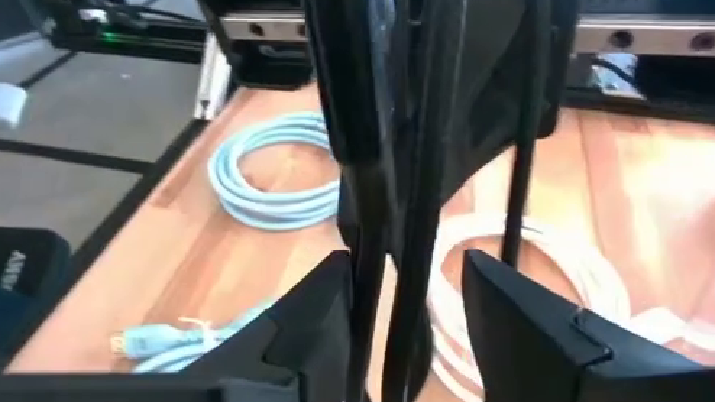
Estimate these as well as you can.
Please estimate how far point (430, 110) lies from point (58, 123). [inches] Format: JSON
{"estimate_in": 94.2}

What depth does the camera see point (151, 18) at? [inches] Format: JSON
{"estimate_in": 24.5}

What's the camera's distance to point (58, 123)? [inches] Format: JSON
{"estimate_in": 81.5}

